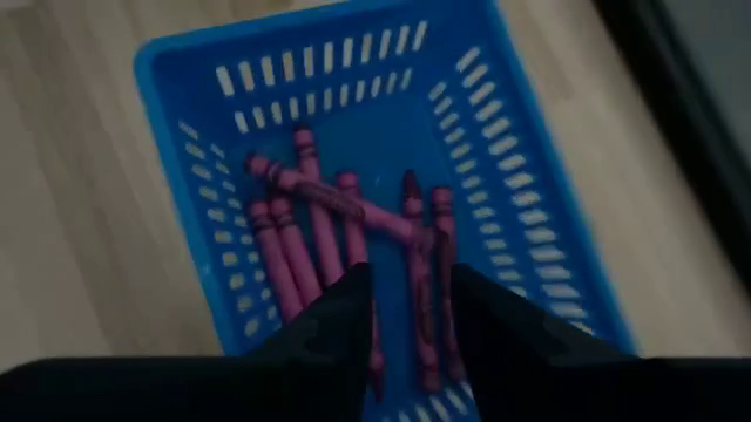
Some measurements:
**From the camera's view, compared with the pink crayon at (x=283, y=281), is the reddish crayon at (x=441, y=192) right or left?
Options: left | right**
right

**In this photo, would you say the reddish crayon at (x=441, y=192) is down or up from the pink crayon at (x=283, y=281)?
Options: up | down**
up

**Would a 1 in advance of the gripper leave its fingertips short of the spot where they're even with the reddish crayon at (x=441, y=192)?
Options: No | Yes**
Yes

